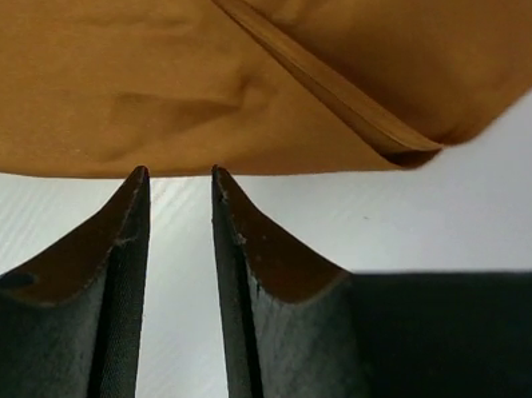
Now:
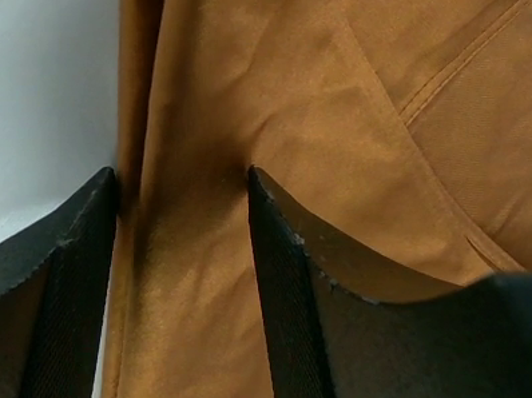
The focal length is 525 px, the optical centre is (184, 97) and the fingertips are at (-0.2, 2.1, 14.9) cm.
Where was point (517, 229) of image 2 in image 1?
[326, 20]
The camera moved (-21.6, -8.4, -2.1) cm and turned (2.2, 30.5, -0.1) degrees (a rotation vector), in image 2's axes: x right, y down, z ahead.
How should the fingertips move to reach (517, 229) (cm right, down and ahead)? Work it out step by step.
Same point in image 1: (326, 20)
Lens distortion: small
With the camera's turn undone = (326, 20) rotated by (-2.2, -30.5, 0.1) degrees = (40, 41)
Disparity in x = 40 - 517 = -477 px
Pixels from centre = 40 - 184 = -144 px
Depth = (focal length * move right - pixels from centre * move ahead) / disparity = (525 * (-21.6) - (-144) * (-2.1)) / (-477) = (-11340 - 302.4) / (-477) = -11642.4 / (-477) = 24.4 cm
Right of the camera ≈ 15.8 cm
Down from the camera ≈ 6.2 cm
Offset = (right, down, depth) - fingertips = (15.8, 6.2, 24.4) - (-0.2, 2.1, 14.9) = (16.0, 4.1, 9.5) cm
Would the fingertips close on that exact spot? no
